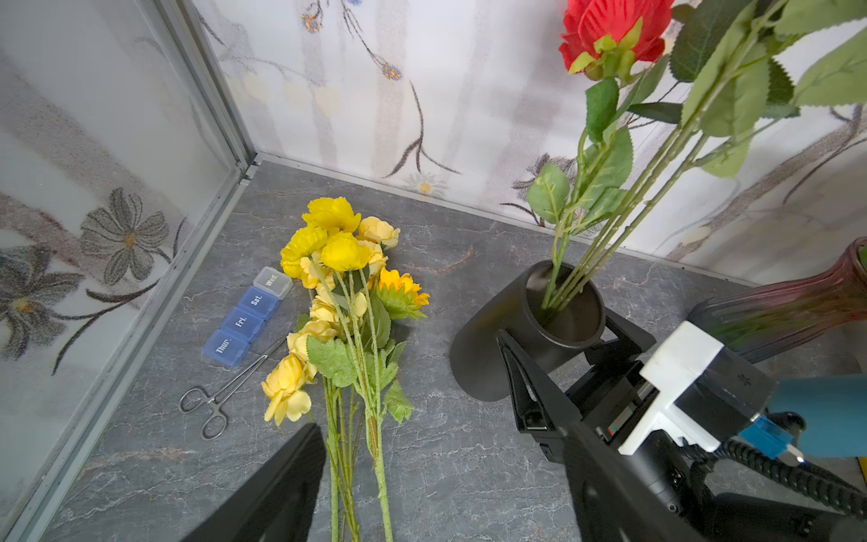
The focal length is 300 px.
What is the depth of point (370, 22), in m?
0.34
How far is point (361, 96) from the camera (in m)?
0.41
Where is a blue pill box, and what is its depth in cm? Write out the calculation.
Position in the image: (227, 347)
Edges: (209, 339), (244, 356)
Apparent size = sqrt((244 - 209)^2 + (356 - 339)^2) = 39 px
Physical size ≈ 4.4 cm
Distance from the camera = focal length * physical size / apparent size = 300 * 4.4 / 39 = 33.8 cm
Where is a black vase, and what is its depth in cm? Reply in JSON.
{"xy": [558, 341], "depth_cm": 21.7}
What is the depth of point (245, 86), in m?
0.43
